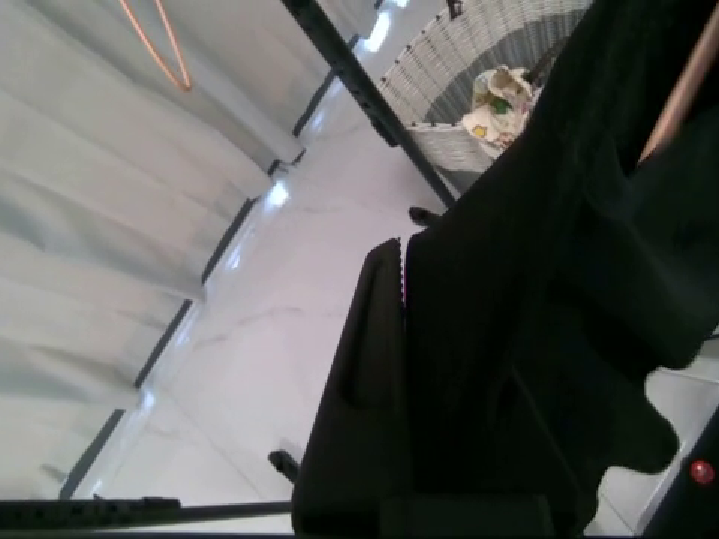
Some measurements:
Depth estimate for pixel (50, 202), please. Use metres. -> 1.222
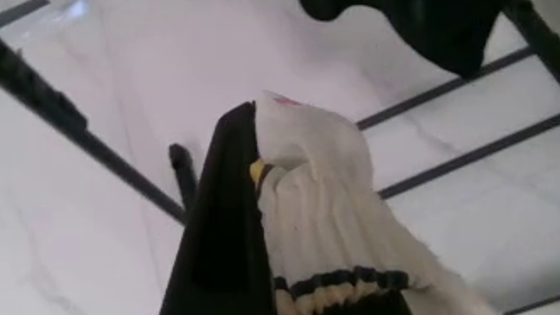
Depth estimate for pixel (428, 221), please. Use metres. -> 0.973
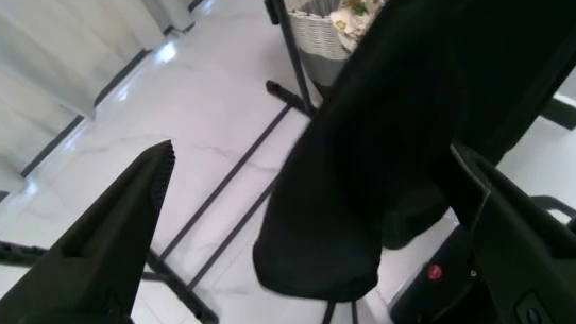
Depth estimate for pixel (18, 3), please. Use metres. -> 1.059
